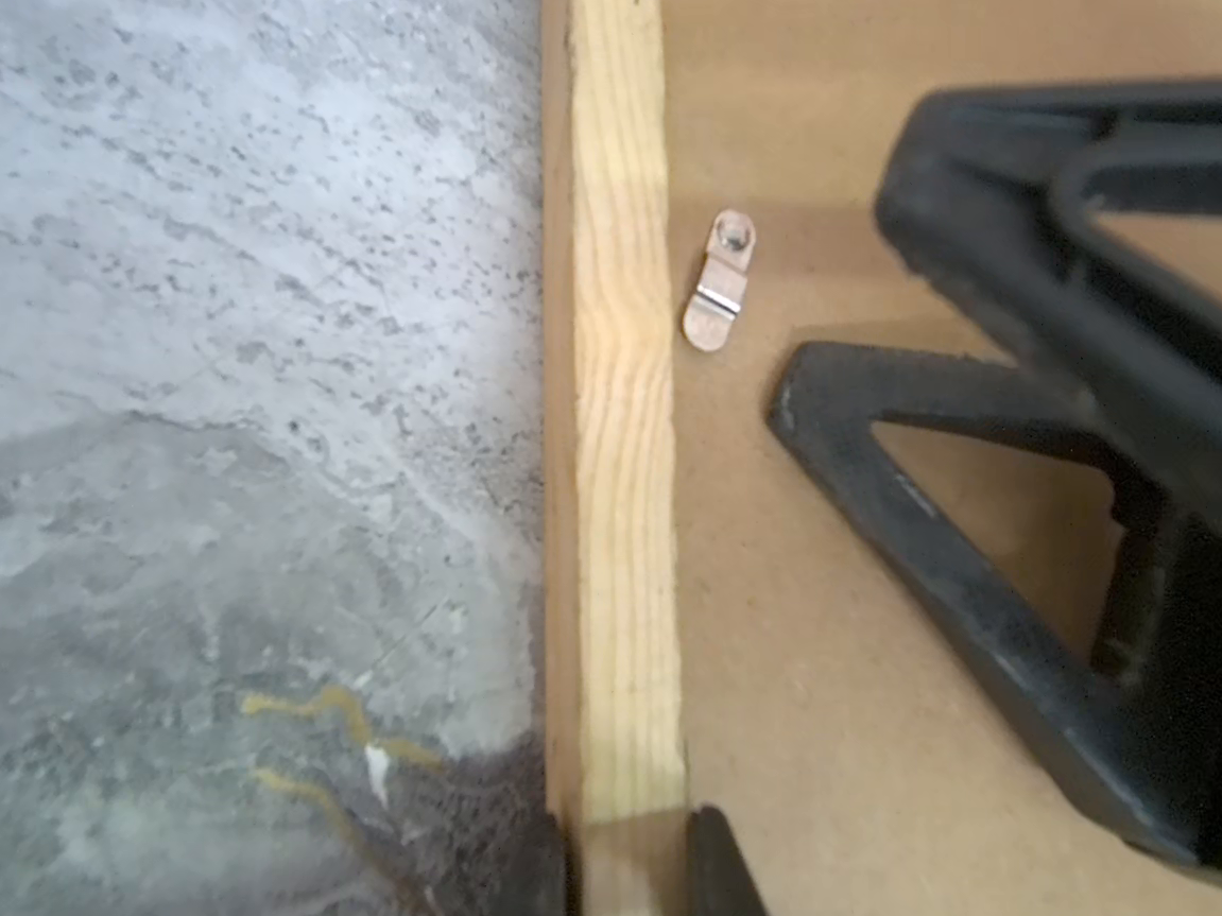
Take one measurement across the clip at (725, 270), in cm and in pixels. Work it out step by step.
Physical span: about 2.3 cm
Edge pixels: (700, 349), (743, 215)
Apparent span = sqrt((743 - 700)^2 + (349 - 215)^2) = 141 px
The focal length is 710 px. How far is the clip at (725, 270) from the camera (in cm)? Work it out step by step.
Distance = focal length * physical span / apparent span = 710 * 2.3 / 141 = 11.6 cm
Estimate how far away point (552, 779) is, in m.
0.098
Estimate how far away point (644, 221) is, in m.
0.100
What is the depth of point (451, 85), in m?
0.115
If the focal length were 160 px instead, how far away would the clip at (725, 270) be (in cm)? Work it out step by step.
Distance = focal length * physical span / apparent span = 160 * 2.3 / 141 = 2.6 cm
